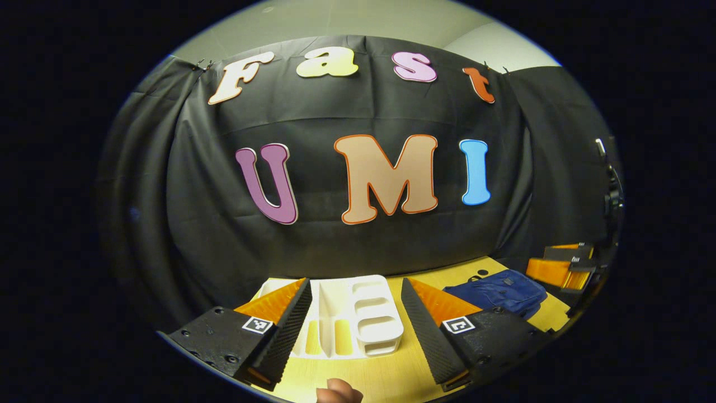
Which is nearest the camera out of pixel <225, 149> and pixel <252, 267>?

Pixel <225, 149>.

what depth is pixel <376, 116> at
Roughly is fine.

49 centimetres.

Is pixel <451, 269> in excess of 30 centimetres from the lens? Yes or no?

Yes.

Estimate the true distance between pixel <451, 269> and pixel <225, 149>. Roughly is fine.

107 centimetres.

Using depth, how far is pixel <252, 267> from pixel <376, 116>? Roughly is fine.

77 centimetres.

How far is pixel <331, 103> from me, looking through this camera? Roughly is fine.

48 centimetres.

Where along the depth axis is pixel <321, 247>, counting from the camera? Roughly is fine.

60 centimetres.

